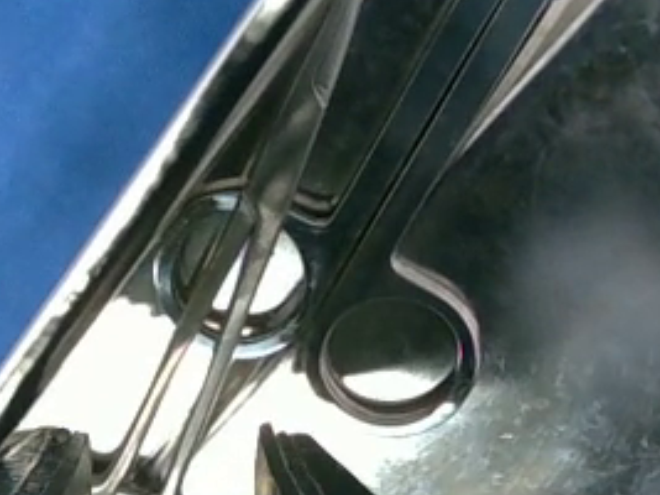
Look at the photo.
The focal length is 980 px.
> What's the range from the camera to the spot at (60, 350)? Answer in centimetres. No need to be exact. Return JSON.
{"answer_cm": 16}
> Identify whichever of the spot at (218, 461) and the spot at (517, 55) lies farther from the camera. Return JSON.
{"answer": "spot at (218, 461)"}
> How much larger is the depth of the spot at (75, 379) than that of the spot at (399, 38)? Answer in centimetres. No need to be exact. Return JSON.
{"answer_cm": 3}
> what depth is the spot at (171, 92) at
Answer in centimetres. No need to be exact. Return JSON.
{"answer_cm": 14}
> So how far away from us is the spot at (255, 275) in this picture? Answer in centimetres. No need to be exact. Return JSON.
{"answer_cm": 15}
